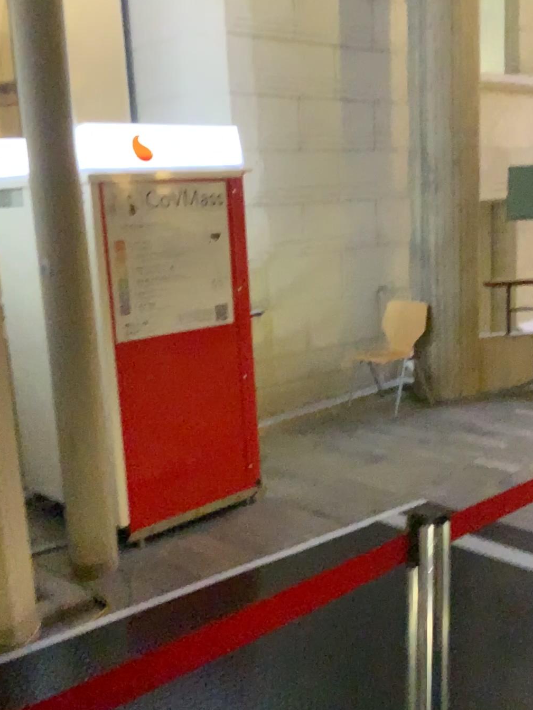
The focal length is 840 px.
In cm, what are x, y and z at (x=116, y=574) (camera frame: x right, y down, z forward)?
(-69, 100, 390)

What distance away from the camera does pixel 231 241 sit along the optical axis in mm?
4472

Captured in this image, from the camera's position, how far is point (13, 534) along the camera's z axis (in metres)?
3.18

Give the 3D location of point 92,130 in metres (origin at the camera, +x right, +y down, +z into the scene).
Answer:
(-0.80, -1.04, 3.94)

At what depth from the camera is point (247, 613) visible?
3.38ft

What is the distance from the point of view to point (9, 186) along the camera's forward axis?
4.66 m

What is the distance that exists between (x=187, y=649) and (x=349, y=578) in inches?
11.3

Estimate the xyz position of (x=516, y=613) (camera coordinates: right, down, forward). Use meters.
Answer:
(0.97, 1.01, 3.24)

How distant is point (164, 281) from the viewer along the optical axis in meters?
4.22

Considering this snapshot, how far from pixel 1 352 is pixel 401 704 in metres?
1.82

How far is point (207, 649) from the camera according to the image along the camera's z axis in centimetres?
98

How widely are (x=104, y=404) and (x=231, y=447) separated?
3.24 ft

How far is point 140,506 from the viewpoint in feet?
14.0

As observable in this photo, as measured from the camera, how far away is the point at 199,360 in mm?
4439

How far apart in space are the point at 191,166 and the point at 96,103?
61 centimetres

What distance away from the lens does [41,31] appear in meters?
3.52
